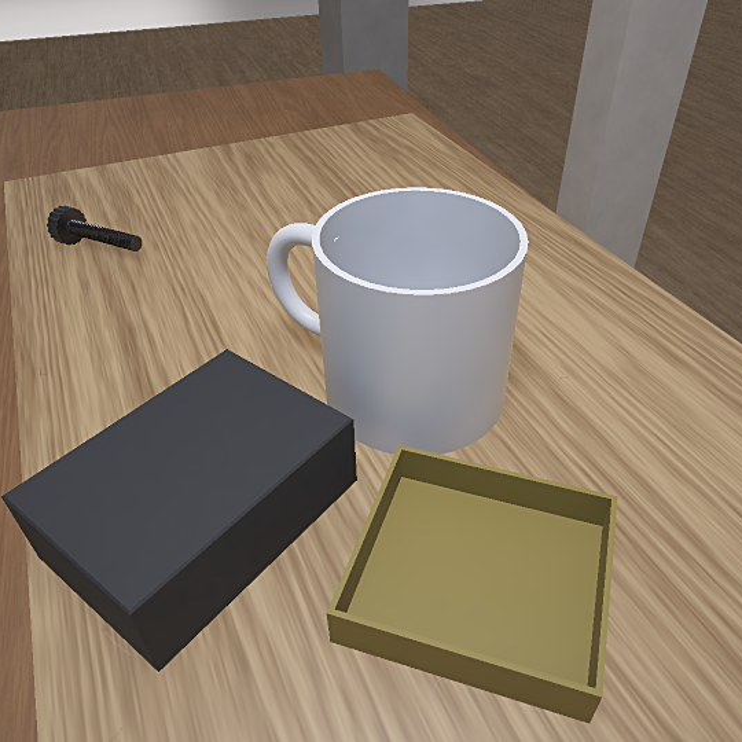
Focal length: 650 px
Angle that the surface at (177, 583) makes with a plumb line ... 1°
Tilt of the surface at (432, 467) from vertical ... 0°
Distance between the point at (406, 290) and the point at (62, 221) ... 28.6 cm
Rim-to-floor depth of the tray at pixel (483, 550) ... 1.7 cm
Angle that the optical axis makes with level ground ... 41°
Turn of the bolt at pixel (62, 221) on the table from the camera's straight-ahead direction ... 63°
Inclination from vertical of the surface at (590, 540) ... 90°
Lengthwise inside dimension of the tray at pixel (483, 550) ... 8.2 cm
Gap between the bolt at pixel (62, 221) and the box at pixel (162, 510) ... 15.7 cm
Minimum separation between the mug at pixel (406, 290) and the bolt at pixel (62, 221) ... 13.1 cm
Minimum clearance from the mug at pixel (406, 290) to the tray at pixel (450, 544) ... 1.1 cm
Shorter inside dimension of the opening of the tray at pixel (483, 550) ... 7.3 cm
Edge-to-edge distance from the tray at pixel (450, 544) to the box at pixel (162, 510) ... 1.6 cm
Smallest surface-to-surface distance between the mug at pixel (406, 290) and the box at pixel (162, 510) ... 1.8 cm
